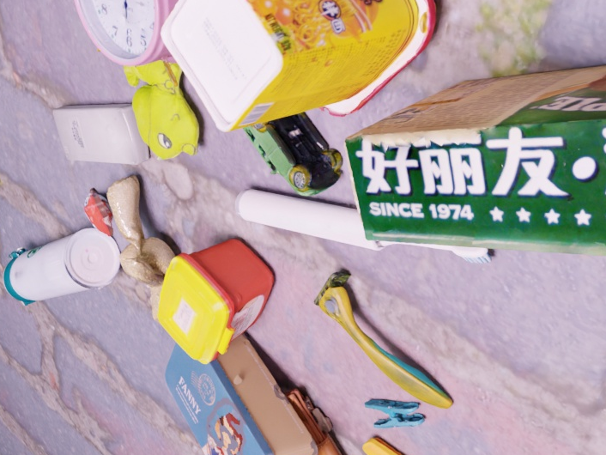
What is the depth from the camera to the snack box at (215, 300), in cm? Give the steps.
Opposite edges: (254, 250), (171, 337)
Physical size parallel to the image plane: about 10.6 cm
Size in pixels = sqrt((254 - 171)^2 + (337 - 250)^2) = 120 px
Focal length: about 790 px
Distance from the camera = focal length * physical size / size in pixels = 790 * 10.6 / 120 = 69.8 cm
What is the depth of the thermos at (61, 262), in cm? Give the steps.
Opposite edges: (3, 280), (119, 251)
Physical size parallel to the image plane: about 14.3 cm
Size in pixels = sqrt((119 - 3)^2 + (280 - 251)^2) = 120 px
Distance from the camera = focal length * physical size / size in pixels = 790 * 14.3 / 120 = 94.1 cm
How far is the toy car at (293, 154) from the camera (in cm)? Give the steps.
Opposite edges: (270, 121), (328, 188)
Physical size parallel to the image plane: about 6.5 cm
Size in pixels = sqrt((328 - 270)^2 + (188 - 121)^2) = 89 px
Distance from the camera = focal length * physical size / size in pixels = 790 * 6.5 / 89 = 57.7 cm
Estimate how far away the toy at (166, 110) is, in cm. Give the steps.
Opposite edges: (151, 62), (174, 157)
Physical size parallel to the image plane: about 8.4 cm
Size in pixels = sqrt((174 - 151)^2 + (157 - 62)^2) = 98 px
Distance from the camera = focal length * physical size / size in pixels = 790 * 8.4 / 98 = 67.7 cm
